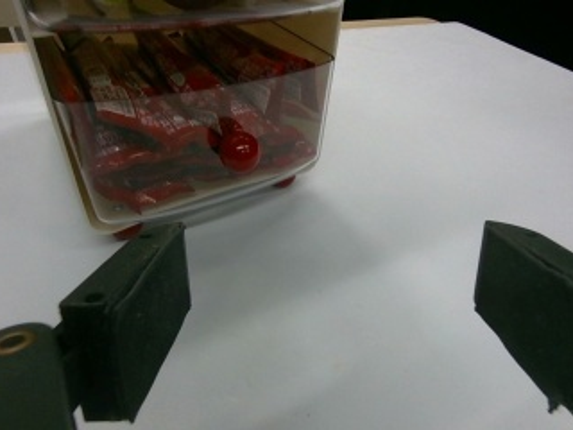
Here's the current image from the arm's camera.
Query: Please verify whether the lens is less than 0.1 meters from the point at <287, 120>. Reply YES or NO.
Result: NO
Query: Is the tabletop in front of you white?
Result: Yes, the tabletop is white.
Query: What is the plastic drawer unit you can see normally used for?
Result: Storing small items.
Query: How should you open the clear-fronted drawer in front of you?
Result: Grip the knob and pull gently.
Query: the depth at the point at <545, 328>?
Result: around 0.073 meters
